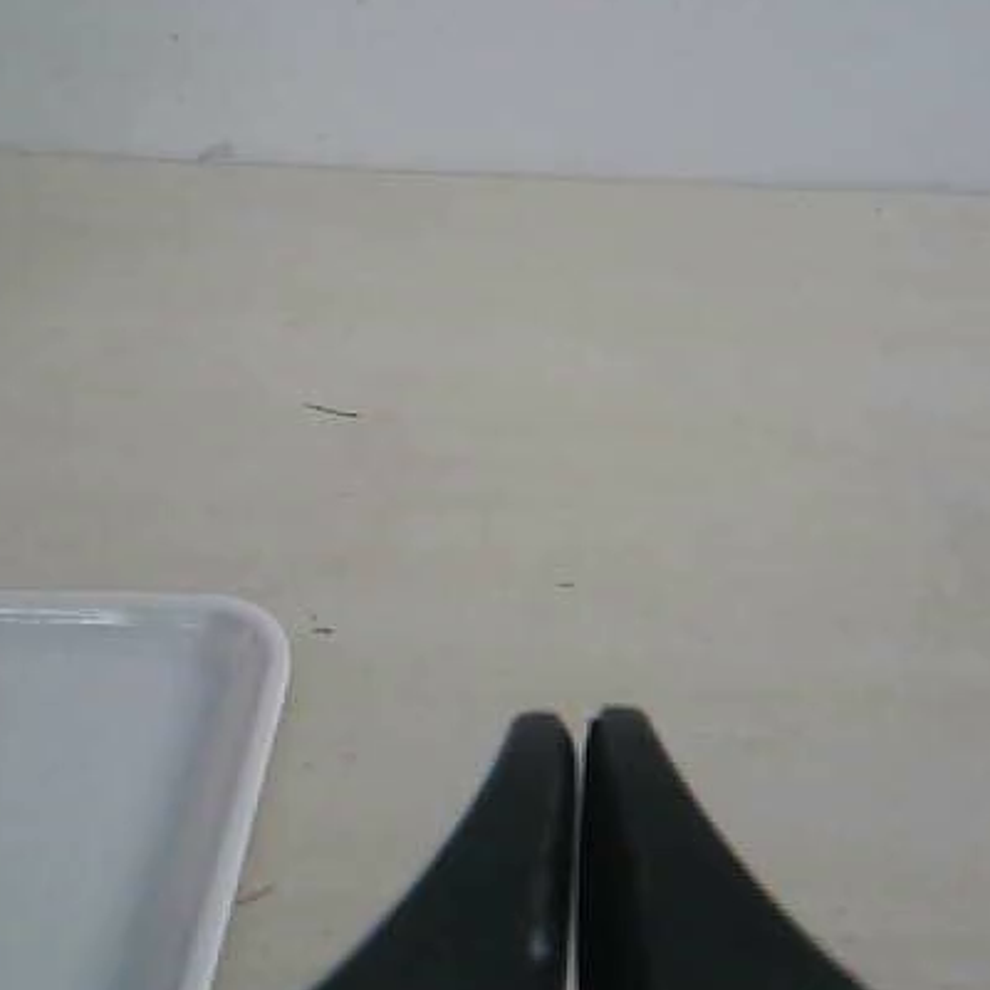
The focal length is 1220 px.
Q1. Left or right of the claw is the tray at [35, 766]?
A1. To line up with the tray at [35, 766], the gripper must shift left.

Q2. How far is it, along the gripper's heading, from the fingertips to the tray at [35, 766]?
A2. The approach-axis offset between the TCP and the tray at [35, 766] is 18.3 cm.

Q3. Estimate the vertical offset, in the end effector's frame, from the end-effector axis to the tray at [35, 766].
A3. For the arm to point straight at the tray at [35, 766], its up/down shift in the gripper's frame is 11.8 cm down.

